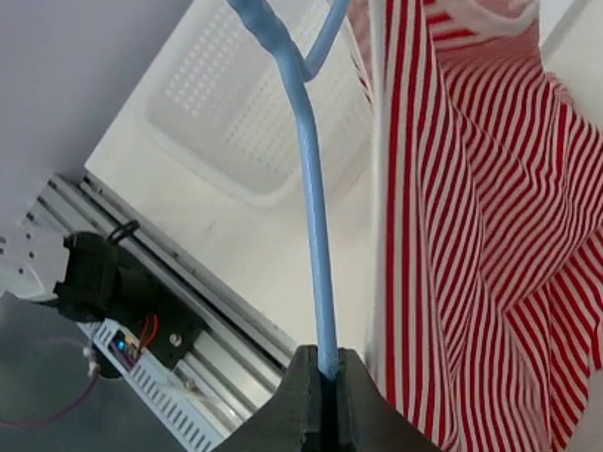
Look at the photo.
Input: Which one's nearer, the point at (x=164, y=24) or the point at (x=303, y=432)? Answer in a sentence.
Output: Of the point at (x=164, y=24) and the point at (x=303, y=432), the lower depth value goes to the point at (x=303, y=432).
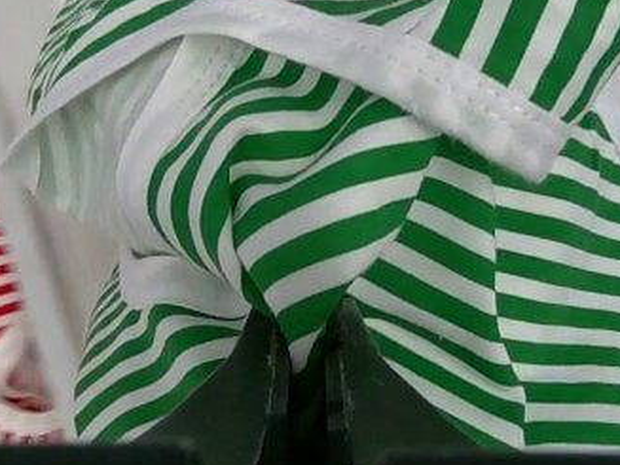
Input: Which one's nearer, the point at (x=588, y=386) or the point at (x=459, y=224)? Answer in a sentence.
Output: Of the point at (x=588, y=386) and the point at (x=459, y=224), the lower depth value goes to the point at (x=459, y=224).
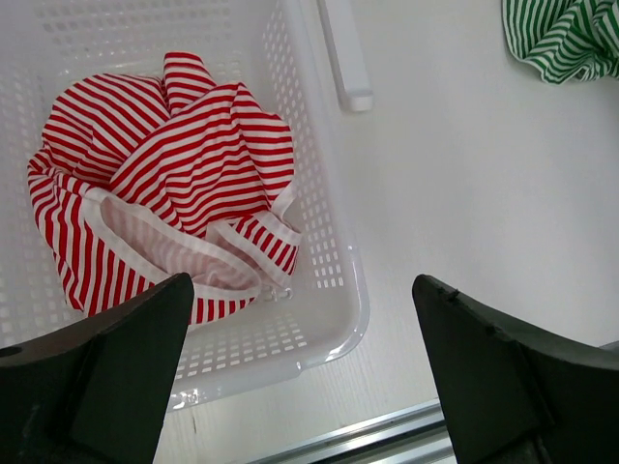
Input: Which one's nearer, the point at (x=357, y=322) or the point at (x=216, y=295)? Answer in a sentence.
Output: Of the point at (x=357, y=322) and the point at (x=216, y=295), the lower depth value goes to the point at (x=357, y=322).
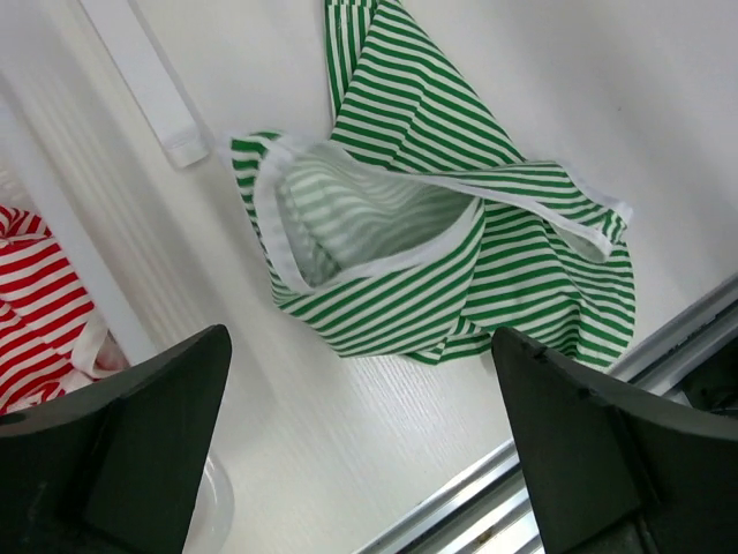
Input: Which one's nearer, the point at (x=552, y=233) or the point at (x=714, y=248)? Answer in a sentence.
Output: Of the point at (x=552, y=233) and the point at (x=714, y=248), the lower depth value goes to the point at (x=552, y=233).
